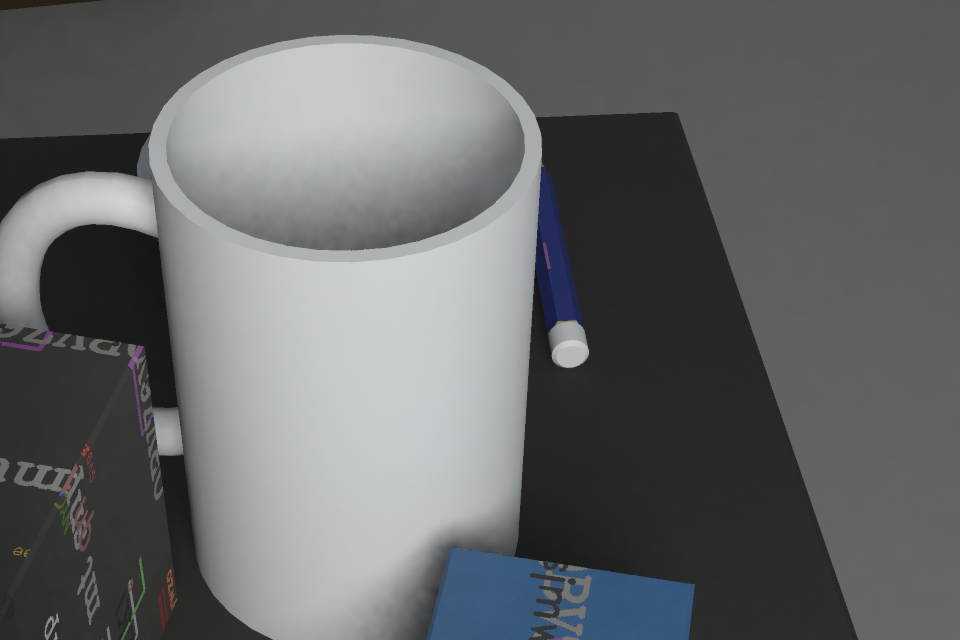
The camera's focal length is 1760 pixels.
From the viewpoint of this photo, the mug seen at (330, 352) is 29.9 cm away.
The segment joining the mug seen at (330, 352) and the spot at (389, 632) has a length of 7.6 cm.
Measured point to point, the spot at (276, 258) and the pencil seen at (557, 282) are 15.1 cm apart.
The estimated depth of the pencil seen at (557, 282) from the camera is 42.9 cm.
